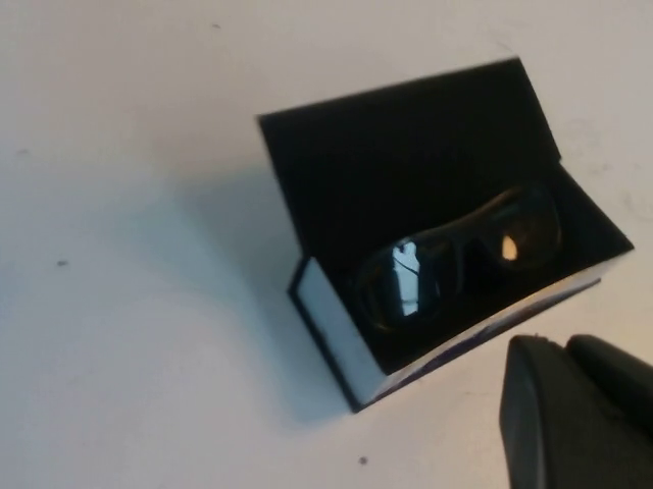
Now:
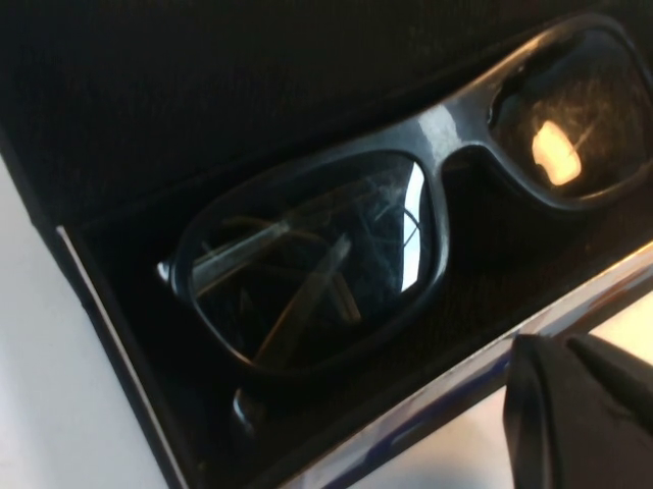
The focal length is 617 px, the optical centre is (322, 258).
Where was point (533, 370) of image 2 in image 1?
on the gripper
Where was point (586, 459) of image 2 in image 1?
on the gripper
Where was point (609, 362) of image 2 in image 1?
on the gripper
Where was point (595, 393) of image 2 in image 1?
on the gripper
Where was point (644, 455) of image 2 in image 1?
on the gripper
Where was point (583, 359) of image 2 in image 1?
on the gripper
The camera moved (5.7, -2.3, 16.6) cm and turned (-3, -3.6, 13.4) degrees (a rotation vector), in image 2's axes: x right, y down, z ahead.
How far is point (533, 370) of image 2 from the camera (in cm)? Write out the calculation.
Match in image 1: it moves with the camera, so can't triangulate
Depth by eye ≈ 9.8 cm
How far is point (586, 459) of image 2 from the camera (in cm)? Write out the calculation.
Match in image 1: it moves with the camera, so can't triangulate
Depth by eye ≈ 7.3 cm
